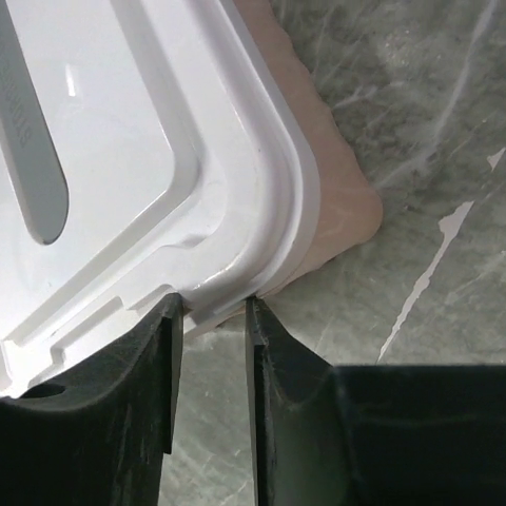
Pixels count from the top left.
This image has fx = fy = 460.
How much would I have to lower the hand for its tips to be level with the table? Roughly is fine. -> 0.15 meters
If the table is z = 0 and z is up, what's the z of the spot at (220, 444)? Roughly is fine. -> 0.00 meters
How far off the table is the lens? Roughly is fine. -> 0.26 meters
